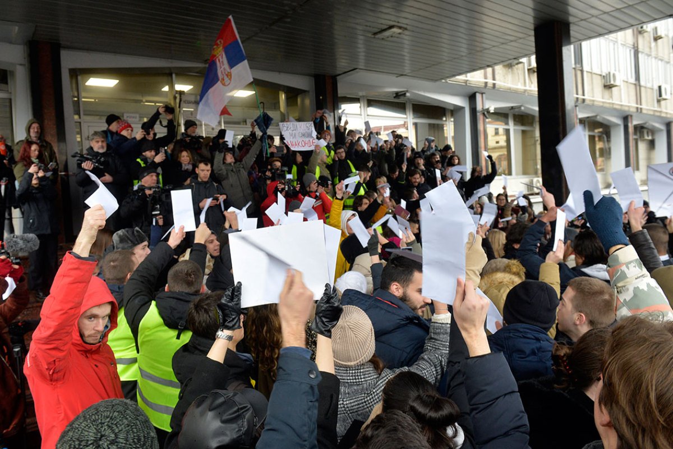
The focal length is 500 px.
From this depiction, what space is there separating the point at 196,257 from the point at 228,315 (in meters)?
1.86

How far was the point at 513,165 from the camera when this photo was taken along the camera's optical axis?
21.6 metres

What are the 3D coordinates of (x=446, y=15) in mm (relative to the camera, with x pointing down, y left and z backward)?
(-3808, -1999, -9117)

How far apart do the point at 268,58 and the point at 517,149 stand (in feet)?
46.9

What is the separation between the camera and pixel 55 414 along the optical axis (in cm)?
222

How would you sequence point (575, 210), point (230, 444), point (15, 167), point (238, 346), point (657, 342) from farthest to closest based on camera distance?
point (15, 167)
point (575, 210)
point (238, 346)
point (230, 444)
point (657, 342)

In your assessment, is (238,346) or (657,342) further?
(238,346)

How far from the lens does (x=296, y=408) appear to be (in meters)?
1.43

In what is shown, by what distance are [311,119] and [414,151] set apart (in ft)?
9.43

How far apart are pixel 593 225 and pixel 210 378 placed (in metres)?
2.29

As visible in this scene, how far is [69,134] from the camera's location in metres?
9.57

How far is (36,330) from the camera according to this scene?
2127 millimetres

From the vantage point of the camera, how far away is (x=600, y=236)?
285 centimetres

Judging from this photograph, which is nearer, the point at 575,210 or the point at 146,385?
the point at 146,385

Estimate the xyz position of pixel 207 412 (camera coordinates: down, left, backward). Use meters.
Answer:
(0.56, 0.39, -1.49)

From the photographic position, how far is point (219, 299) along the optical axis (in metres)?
2.41

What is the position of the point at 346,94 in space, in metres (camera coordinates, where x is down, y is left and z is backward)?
(-3.93, -0.31, -15.14)

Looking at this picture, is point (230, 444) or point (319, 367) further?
point (319, 367)

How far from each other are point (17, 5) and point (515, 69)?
16268 millimetres

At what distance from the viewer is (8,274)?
2.98 metres

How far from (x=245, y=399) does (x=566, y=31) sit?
10.1 metres

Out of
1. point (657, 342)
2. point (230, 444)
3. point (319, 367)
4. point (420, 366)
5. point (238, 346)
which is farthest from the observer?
point (238, 346)

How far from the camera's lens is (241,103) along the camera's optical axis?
12758 mm
